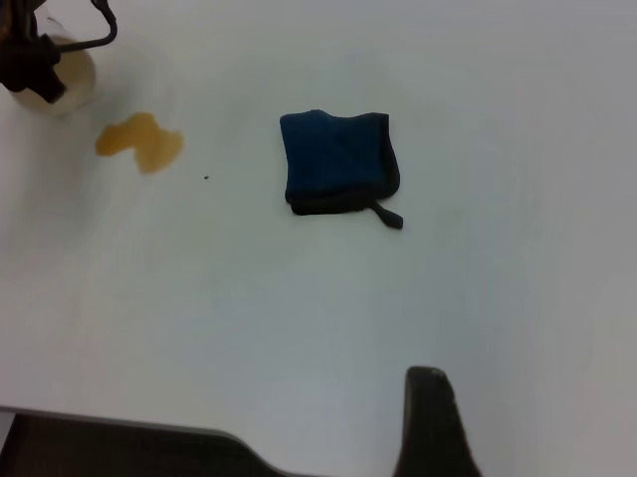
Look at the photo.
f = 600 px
the dark ledge at pixel (119, 453) depth estimate: 46.7 centimeters
the spot at pixel (146, 16)-the rag at pixel (336, 161) closer to camera: The rag at pixel (336, 161)
the spot at pixel (505, 218) distance to camera: 55.3 centimeters
the spot at pixel (131, 33) camera depth: 71.8 centimeters
the spot at pixel (106, 22) depth: 73.1 centimeters
lens-to-spot at pixel (138, 164) distance: 61.1 centimeters
range to the spot at pixel (525, 99): 63.0 centimeters
depth of the spot at pixel (559, 459): 44.1 centimeters
